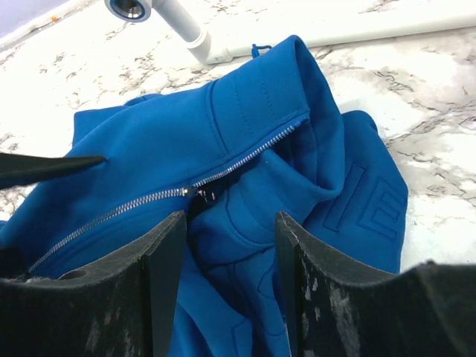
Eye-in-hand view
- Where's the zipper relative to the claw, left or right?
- Relative to the gripper, the zipper is on the left.
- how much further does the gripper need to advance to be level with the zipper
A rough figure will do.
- Ignoring sideways offset, the zipper is ahead of the fingertips along the gripper's pointing direction by 6 cm.
